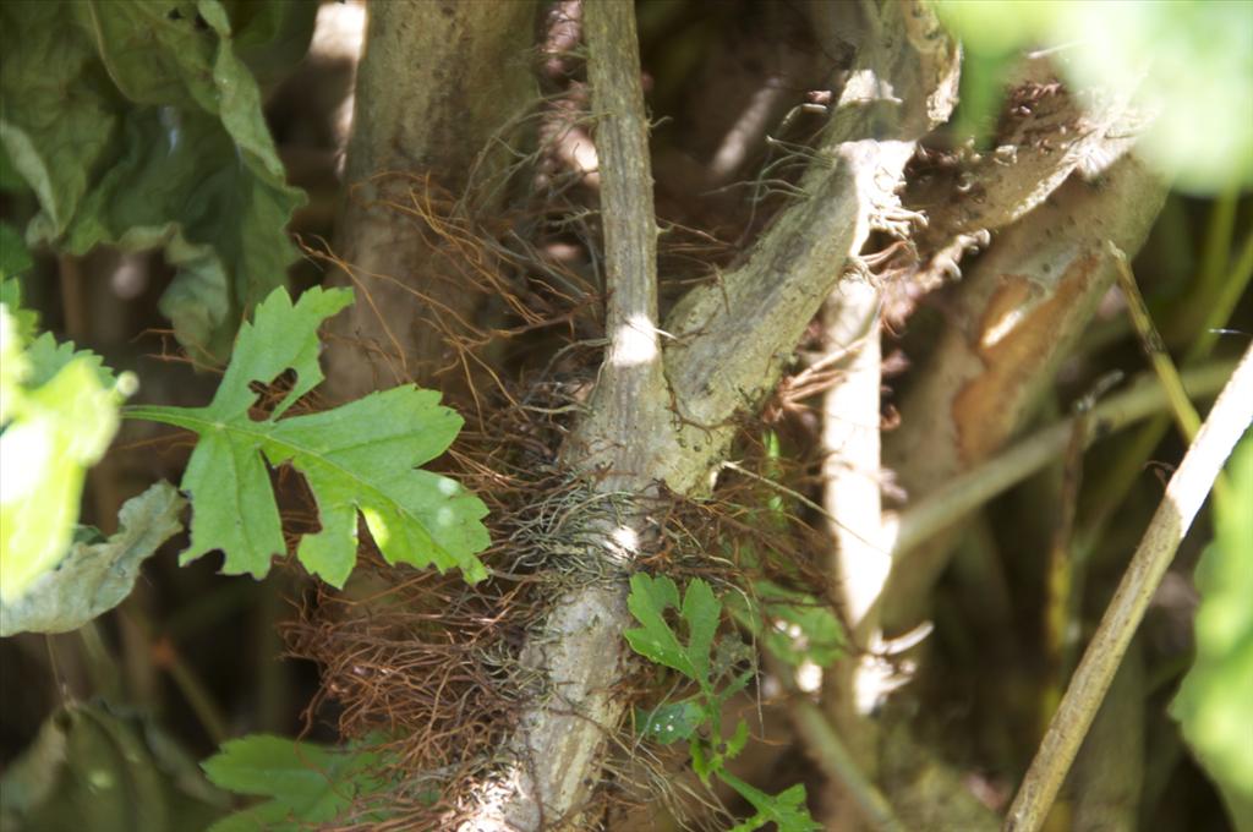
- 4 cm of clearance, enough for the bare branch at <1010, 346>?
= Yes
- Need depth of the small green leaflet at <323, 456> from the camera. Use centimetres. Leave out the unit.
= 34.2
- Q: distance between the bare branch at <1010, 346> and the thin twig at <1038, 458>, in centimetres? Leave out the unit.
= 3.7
